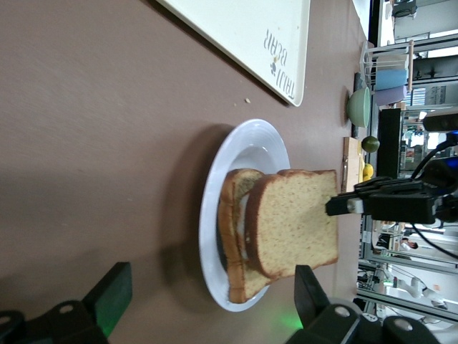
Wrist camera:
[request] Tell me whether the plate at (x=253, y=146) needs to go down or up in the image to reach the bread at (x=290, y=231).
[reply] down
[request] do the fingertips overshoot the bread at (x=290, y=231) when the gripper goes 30 cm forward? Write 1 for yes and 0 for no.
[reply] 1
[request] would moving the bread at (x=290, y=231) left put more distance between it and the gripper? Write 1 for yes and 0 for no.
[reply] 0
[request] State which side of the image the plate at (x=253, y=146) should be moved toward to align with the gripper.
[reply] left
